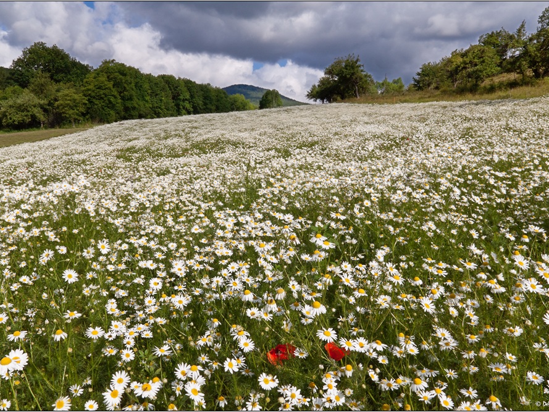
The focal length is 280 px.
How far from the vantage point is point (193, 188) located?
796cm

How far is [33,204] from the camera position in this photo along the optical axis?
6.68 metres

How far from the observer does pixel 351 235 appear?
15.2ft

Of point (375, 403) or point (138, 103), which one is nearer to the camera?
point (375, 403)

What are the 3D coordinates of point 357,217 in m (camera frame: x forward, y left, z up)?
(4.91, -1.43, -0.19)

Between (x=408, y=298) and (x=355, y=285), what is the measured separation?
1.86ft

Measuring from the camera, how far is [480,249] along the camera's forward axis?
4.00 m

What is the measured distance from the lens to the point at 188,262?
3632mm

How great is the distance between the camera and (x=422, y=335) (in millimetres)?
2678

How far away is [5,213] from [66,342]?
530cm

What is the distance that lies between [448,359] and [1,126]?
82.0 m

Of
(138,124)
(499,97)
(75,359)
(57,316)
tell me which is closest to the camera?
(75,359)

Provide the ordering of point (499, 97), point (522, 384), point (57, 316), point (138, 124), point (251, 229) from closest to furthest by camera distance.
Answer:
point (522, 384) < point (57, 316) < point (251, 229) < point (499, 97) < point (138, 124)

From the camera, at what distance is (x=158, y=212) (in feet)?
20.4

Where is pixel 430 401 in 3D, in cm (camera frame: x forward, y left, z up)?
(215, -117, -146)

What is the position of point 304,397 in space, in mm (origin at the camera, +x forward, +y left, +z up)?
(2254, -238, -1512)

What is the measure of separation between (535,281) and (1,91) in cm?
9822

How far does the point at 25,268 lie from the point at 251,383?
155 inches

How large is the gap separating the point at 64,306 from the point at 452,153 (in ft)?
34.6

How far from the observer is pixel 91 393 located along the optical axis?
2380 millimetres

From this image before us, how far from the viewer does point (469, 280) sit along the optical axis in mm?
3038

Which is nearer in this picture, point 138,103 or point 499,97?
point 499,97
